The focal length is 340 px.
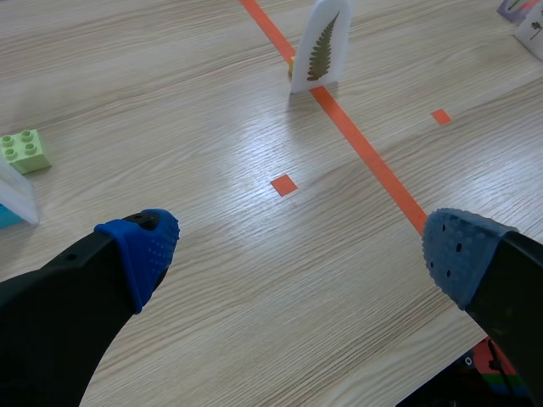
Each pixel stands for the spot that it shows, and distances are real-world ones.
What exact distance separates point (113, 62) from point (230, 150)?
18.3cm

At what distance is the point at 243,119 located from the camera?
14.26 inches

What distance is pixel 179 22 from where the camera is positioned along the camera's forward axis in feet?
1.380

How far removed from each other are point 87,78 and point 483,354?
18.95 inches

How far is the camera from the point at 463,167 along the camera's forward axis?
0.362 meters

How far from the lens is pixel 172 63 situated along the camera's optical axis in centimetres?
38.8

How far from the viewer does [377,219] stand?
324 millimetres

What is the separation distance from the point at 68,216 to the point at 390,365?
1.004 feet

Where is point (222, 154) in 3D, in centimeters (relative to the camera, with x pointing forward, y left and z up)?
(34.0, 5.3, 5.7)

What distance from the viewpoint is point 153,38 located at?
40.4 centimetres

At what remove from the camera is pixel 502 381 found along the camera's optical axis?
278mm

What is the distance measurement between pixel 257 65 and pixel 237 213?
196 mm

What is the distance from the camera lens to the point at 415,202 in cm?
33.7

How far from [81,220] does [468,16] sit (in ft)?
1.890

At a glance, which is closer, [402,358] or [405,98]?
[402,358]

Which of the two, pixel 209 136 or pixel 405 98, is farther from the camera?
pixel 405 98

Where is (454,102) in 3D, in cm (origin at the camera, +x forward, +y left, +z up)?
(40.4, -22.0, 13.3)

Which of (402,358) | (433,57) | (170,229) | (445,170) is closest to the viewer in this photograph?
(170,229)

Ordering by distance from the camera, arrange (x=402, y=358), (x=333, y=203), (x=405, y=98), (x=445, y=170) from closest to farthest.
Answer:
(x=402, y=358), (x=333, y=203), (x=445, y=170), (x=405, y=98)

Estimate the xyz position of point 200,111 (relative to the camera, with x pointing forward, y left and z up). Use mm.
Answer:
(362, 80, 107)

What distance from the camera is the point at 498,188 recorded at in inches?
13.95

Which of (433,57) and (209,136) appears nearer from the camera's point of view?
(209,136)

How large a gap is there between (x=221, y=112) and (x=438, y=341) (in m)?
0.305
